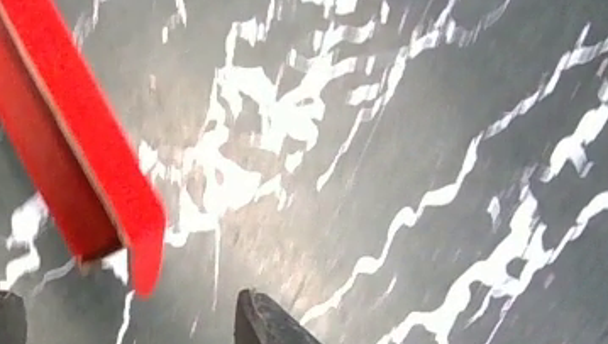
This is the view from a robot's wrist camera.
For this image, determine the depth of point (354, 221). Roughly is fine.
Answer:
11 in
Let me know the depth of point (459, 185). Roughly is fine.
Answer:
12 in
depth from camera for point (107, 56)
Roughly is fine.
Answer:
10 in
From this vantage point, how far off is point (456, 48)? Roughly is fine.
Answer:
12 in
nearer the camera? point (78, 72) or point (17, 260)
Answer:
point (78, 72)
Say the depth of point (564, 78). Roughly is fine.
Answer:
12 in
